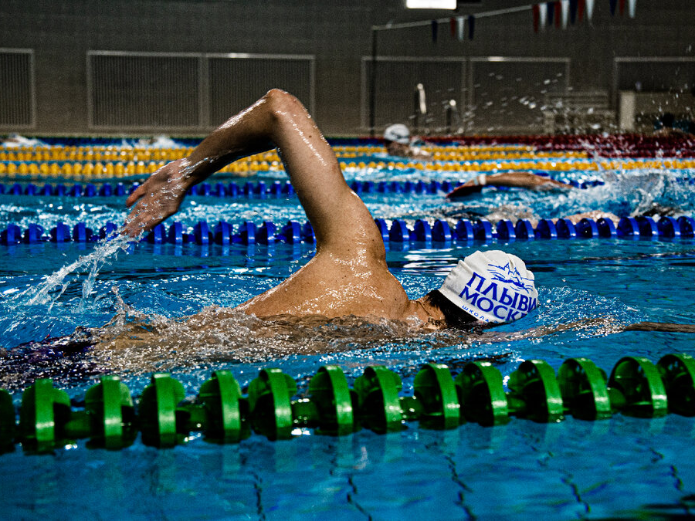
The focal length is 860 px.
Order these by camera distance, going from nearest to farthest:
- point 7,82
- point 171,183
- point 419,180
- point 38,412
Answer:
point 38,412 < point 171,183 < point 419,180 < point 7,82

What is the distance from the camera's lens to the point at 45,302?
138 inches

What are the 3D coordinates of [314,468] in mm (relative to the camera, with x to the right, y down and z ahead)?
(-74, 469, 1934)

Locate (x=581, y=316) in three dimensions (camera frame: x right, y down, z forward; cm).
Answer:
(91, 22, 333)

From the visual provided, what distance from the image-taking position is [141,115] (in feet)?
57.9

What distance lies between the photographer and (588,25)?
18263 mm

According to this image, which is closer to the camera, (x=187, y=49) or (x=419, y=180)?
(x=419, y=180)

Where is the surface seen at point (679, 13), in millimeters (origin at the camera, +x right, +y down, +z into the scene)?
(7158, -5334, 18327)

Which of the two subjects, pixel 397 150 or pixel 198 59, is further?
pixel 198 59

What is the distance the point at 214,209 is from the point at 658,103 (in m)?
13.3

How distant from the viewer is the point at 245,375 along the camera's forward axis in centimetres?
244

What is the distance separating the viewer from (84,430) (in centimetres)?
205

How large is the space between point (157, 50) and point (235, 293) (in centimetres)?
1488

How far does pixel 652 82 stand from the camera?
59.7 ft

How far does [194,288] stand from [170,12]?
14799 millimetres

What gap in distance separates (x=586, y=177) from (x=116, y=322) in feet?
24.3

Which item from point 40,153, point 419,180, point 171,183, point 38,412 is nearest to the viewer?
point 38,412

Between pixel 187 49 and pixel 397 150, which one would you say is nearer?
pixel 397 150

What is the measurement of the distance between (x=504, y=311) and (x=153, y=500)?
138 cm

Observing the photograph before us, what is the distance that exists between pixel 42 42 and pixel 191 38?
115 inches

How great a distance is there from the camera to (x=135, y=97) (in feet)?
57.7

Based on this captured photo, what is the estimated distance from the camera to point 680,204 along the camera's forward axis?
668 cm

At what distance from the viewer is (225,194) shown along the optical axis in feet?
25.6
